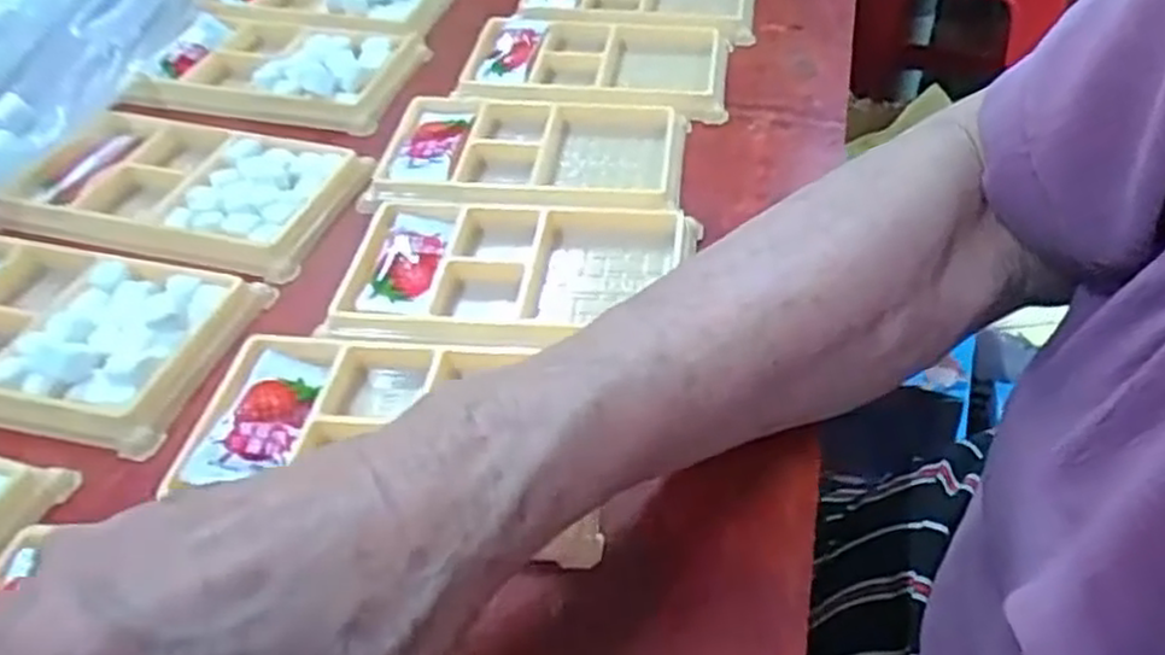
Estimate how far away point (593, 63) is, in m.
0.448
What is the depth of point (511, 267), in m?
0.334
